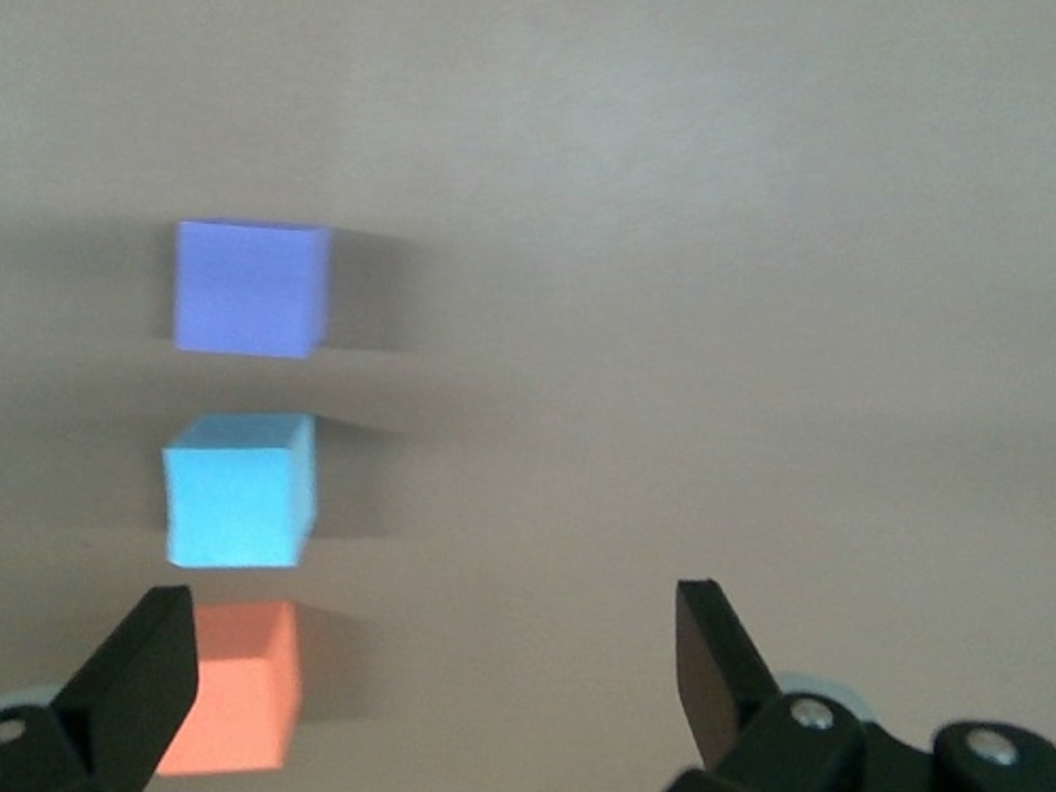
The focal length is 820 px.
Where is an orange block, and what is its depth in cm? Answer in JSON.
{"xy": [239, 725], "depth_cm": 40.8}
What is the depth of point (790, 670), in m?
0.480
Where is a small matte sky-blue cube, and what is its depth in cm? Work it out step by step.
Location: (239, 467)
Endpoints: (240, 415), (240, 567)
Apparent span = 567 − 415 = 152 px
Physical span ≈ 7.8 cm
Depth = focal length × physical span / apparent span = 820 × 7.8 / 152 = 42.1 cm
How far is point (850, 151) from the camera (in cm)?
43.1
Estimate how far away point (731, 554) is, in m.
0.466
